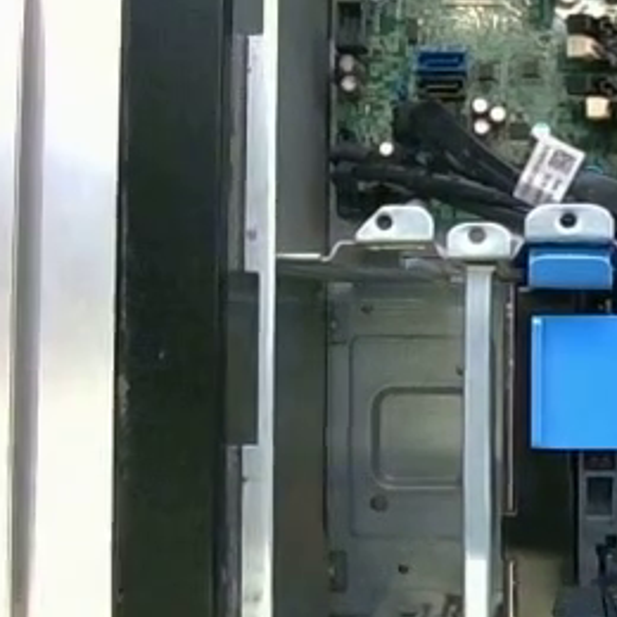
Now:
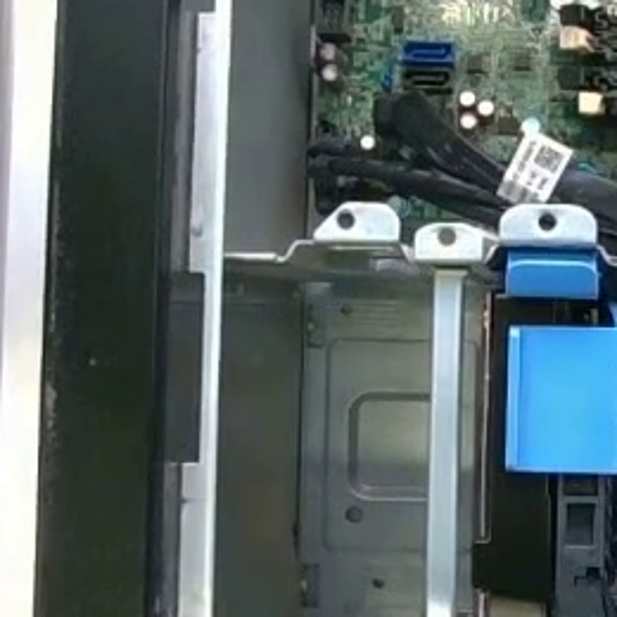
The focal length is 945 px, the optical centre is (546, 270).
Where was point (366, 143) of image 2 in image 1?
[385, 149]
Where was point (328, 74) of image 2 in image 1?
[347, 85]
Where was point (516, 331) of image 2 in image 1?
[538, 320]
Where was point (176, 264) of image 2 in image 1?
[233, 265]
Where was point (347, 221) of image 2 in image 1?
[385, 223]
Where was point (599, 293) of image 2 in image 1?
[613, 285]
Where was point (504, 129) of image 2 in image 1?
[515, 134]
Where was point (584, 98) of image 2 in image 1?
[592, 103]
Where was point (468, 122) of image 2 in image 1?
[481, 127]
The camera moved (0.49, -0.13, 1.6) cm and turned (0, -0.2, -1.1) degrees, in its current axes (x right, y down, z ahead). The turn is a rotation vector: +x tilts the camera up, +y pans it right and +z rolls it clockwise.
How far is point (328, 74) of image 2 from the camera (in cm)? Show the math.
In image 1: (347, 85)
Lens distortion: small
With the camera's turn undone = (347, 85) rotated by (0, 0.2, 1.1) degrees = (354, 81)
Shift in x = 354 - 328 = 26 px
Pixels from centre = 354 - 546 = -192 px
Depth = (focal length * move right - pixels from centre * move ahead) / shift = (945 * 0.49 - (-192) * 1.6) / 26 = (463.05 - (-307.2)) / 26 = 770.25 / 26 = 29.6 cm
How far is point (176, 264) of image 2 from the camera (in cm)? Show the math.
In image 1: (233, 265)
Lens distortion: small
With the camera's turn undone = (233, 265) rotated by (0, 0.2, 1.1) degrees = (237, 259)
Shift in x = 237 - 176 = 61 px
Pixels from centre = 237 - 546 = -309 px
Depth = (focal length * move right - pixels from centre * move ahead) / shift = (945 * 0.49 - (-309) * 1.6) / 61 = (463.05 - (-494.4)) / 61 = 957.45 / 61 = 15.7 cm
